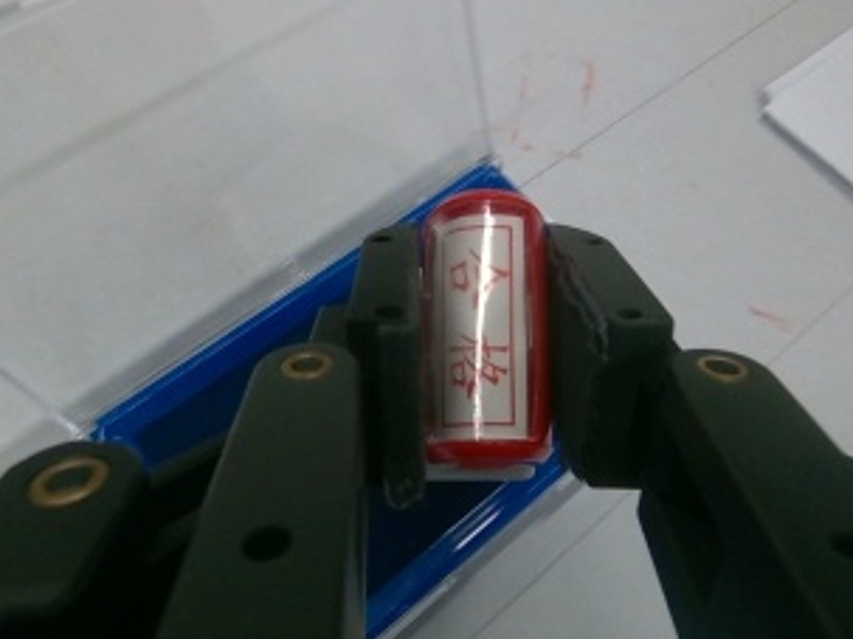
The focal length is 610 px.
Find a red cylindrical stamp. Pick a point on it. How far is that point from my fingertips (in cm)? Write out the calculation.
Where the fingertips would meet: pixel (466, 308), depth ≈ 10.8 cm
Red cylindrical stamp: pixel (482, 232), depth ≈ 10.8 cm
Ahead = object depth − fingertip depth = 10.8 − 10.8 = 0.0 cm
Right of the fingertips ≈ 0.3 cm
Down from the fingertips ≈ -1.3 cm
Distance = √(ahead² + right² + down²) = √(0.0² + 0.3² + (-1.3)²) = 1.3 cm
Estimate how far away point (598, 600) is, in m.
0.16
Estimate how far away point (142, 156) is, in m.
0.20
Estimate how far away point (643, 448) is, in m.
0.09
